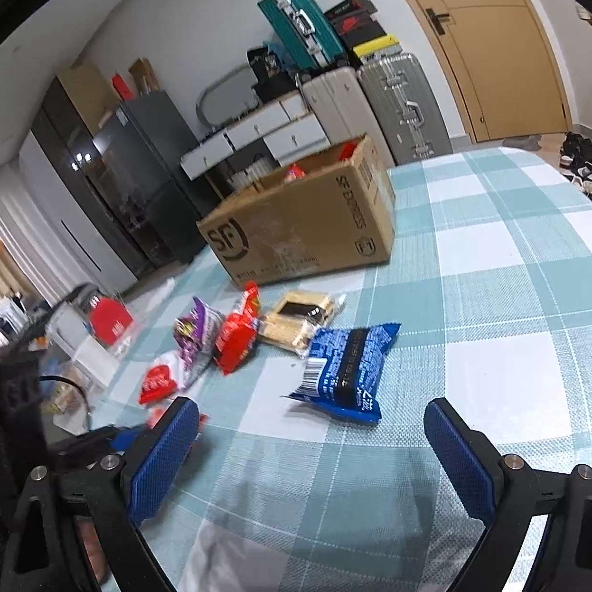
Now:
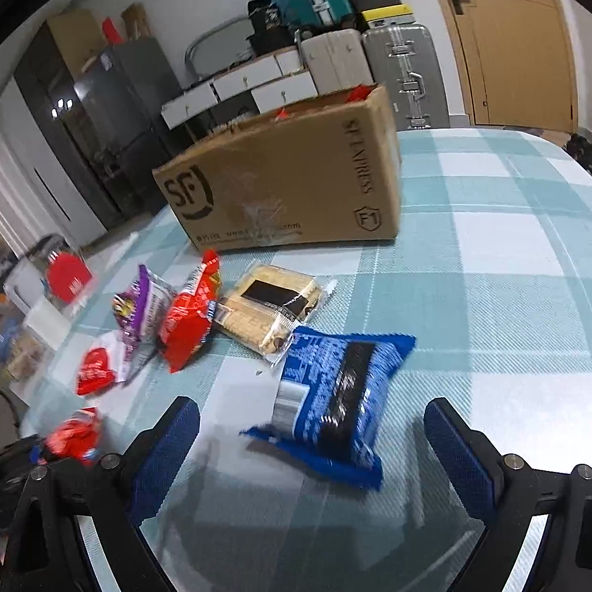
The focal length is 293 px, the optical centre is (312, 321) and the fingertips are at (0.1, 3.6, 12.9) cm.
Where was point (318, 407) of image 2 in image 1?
[333, 370]
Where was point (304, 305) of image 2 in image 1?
[323, 314]
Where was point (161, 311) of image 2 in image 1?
[215, 329]
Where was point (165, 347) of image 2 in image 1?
[220, 355]
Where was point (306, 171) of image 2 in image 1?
[316, 216]
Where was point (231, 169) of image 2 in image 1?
[260, 219]
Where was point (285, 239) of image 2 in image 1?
[306, 270]
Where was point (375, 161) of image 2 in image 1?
[363, 204]
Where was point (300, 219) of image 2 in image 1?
[316, 253]
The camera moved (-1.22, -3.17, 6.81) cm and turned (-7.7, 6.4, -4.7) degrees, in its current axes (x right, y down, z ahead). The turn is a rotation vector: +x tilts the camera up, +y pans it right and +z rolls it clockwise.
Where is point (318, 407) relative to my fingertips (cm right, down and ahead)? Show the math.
In image 1: (333, 370)
Lens distortion: small
Without the rotation = (333, 370) rotated by (7.7, -6.4, 4.7) degrees = (298, 330)
Parallax in y = 330 - 407 = -77 px
Pixels from centre = 330 - 321 = 9 px
Depth = (focal length * move down - pixels from centre * move ahead) / parallax = (293 * (-3.17) - 9 * 6.81) / (-77) = (-928.81 - 61.29) / (-77) = -990.1 / (-77) = 12.9 cm
Right of the camera = (x - centre x) * depth / focal length = (318 - 312) * 12.9 / 293 = 0.3 cm
Down from the camera = (y - centre y) * depth / focal length = (407 - 321) * 12.9 / 293 = 3.8 cm
From the fingertips = (right, down, depth) - fingertips = (0.3, 3.8, 12.9) - (0.1, 3.6, 12.9) = (0.2, 0.2, 0.0) cm
Would the fingertips close on that exact spot? yes
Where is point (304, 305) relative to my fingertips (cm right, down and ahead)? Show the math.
In image 1: (323, 314)
Lens distortion: small
Without the rotation = (323, 314) rotated by (7.7, -6.4, 4.7) degrees = (292, 274)
Parallax in y = 274 - 305 = -31 px
Pixels from centre = 274 - 321 = -47 px
Depth = (focal length * move down - pixels from centre * move ahead) / parallax = (293 * (-3.17) - (-47) * 6.81) / (-31) = (-928.81 - (-320.07)) / (-31) = -608.74 / (-31) = 19.6 cm
Right of the camera = (x - centre x) * depth / focal length = (304 - 312) * 19.6 / 293 = -0.5 cm
Down from the camera = (y - centre y) * depth / focal length = (305 - 321) * 19.6 / 293 = -1.1 cm
From the fingertips = (right, down, depth) - fingertips = (-0.5, -1.1, 19.6) - (0.1, 3.6, 12.9) = (-0.6, -4.7, 6.7) cm
Would the fingertips close on that exact spot? no
